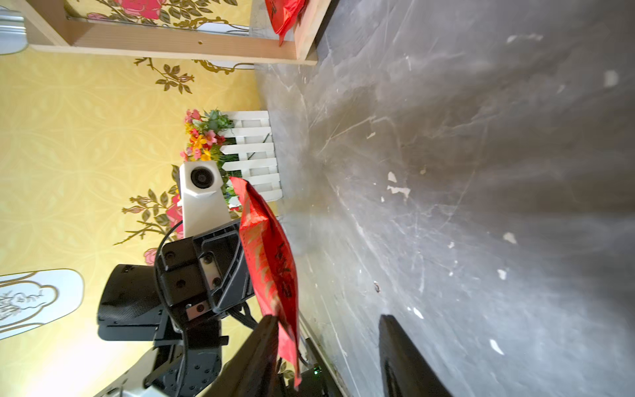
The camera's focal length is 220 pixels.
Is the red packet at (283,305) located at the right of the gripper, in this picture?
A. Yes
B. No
B.
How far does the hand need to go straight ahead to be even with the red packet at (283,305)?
7 mm.
